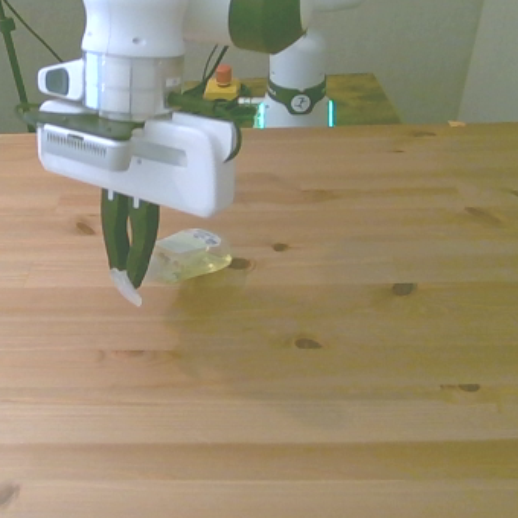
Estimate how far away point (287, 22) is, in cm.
50.6
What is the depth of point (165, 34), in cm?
47.4
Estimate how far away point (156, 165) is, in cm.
50.0
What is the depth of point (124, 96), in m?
0.476
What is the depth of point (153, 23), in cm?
46.5
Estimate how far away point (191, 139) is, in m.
0.474
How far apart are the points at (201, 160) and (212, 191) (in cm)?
2.6
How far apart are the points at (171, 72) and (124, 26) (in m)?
0.053
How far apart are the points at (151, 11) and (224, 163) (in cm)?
13.3
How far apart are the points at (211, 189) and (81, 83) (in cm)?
13.9
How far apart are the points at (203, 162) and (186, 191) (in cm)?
3.1
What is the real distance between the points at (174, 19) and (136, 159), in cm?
12.1
